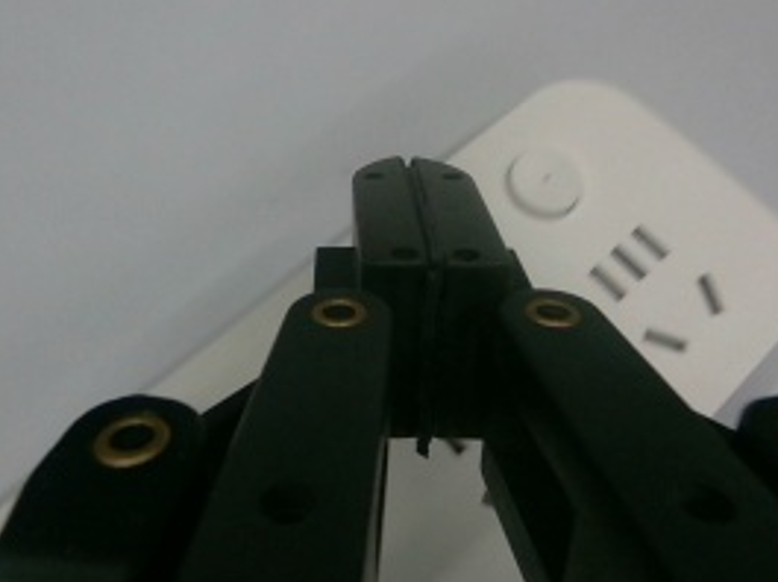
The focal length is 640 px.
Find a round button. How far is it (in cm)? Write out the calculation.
Position in the image: (544, 177)
Endpoints: (509, 183), (579, 183)
Size in the image = 579 − 509 = 70 px
Physical size ≈ 1.4 cm
Distance from the camera = focal length × physical size / size in the image = 640 × 1.4 / 70 = 12.8 cm
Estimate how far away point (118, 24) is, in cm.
18.3
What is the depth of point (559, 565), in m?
0.06
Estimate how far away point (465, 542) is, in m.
0.10
